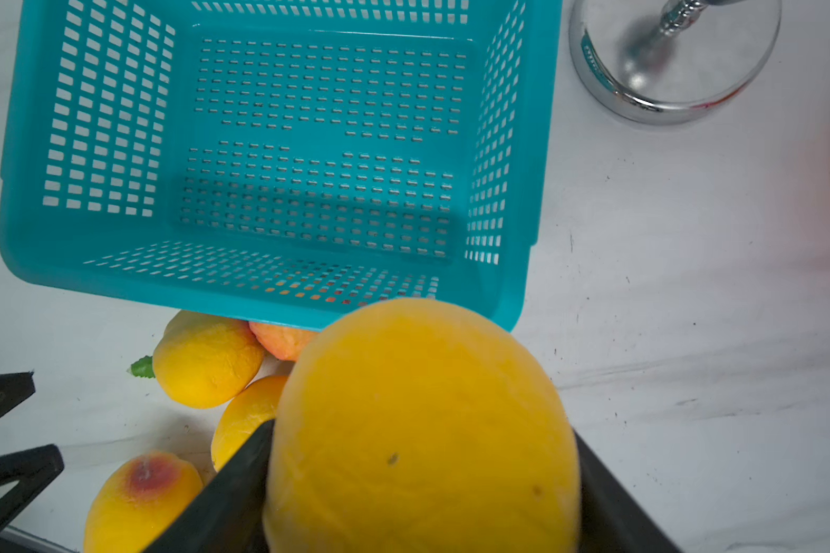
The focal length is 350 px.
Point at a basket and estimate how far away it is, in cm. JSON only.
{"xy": [277, 132], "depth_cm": 32.8}
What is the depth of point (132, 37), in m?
0.297
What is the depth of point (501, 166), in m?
0.232
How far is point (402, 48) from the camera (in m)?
0.318
